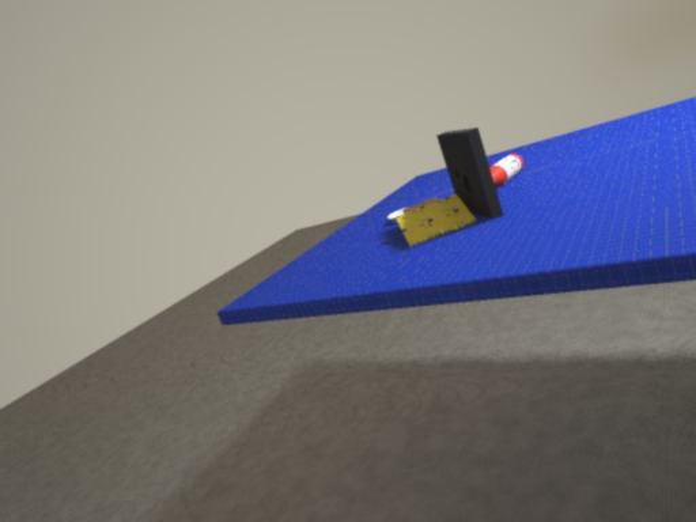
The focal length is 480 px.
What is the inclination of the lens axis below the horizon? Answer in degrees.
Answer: 14
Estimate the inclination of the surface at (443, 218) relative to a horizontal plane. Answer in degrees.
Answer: 22
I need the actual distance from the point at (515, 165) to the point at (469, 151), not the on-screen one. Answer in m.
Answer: 0.308
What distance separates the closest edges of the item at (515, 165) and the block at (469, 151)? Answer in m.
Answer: 0.058
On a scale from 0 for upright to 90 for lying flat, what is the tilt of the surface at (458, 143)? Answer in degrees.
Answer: 0
